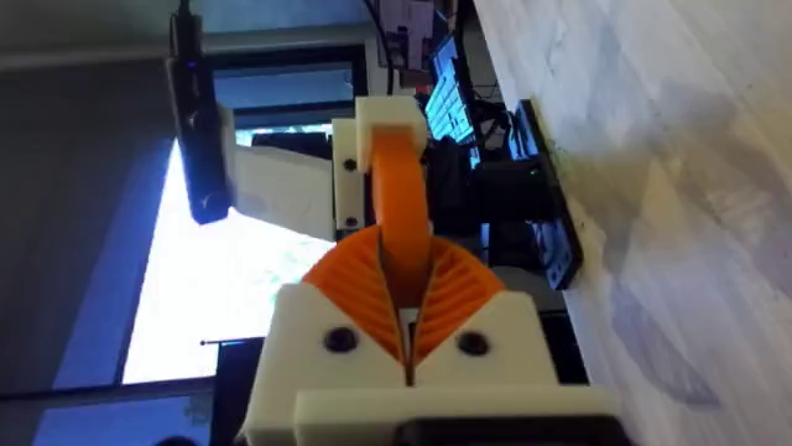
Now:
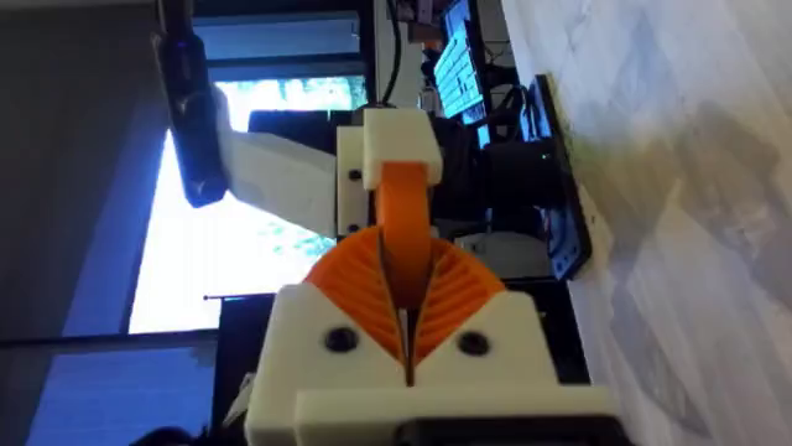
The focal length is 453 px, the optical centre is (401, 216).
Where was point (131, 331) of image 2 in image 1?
[125, 381]
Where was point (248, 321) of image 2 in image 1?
[245, 365]
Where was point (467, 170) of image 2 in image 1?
[458, 185]
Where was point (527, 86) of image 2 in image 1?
[514, 111]
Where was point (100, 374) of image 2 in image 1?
[92, 429]
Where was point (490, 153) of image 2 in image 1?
[481, 171]
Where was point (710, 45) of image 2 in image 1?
[671, 50]
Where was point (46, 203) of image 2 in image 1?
[43, 253]
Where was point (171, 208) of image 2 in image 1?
[169, 255]
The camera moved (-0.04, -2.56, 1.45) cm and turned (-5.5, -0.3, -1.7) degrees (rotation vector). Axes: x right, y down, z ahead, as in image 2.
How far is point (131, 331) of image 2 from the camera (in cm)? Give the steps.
In image 1: (125, 381)
Lens distortion: small
Without the rotation = (125, 381) rotated by (5.5, 0.3, 1.7) degrees = (132, 325)
Shift in y = 325 - 331 = -6 px, too small to triangulate
Depth by eye: about 240.4 cm
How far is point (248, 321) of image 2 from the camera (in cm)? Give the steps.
In image 1: (245, 365)
Lens distortion: small
Without the rotation = (245, 365) rotated by (5.5, 0.3, 1.7) degrees = (248, 313)
Shift in y = 313 - 321 = -8 px, too small to triangulate
Depth by eye: about 194.6 cm
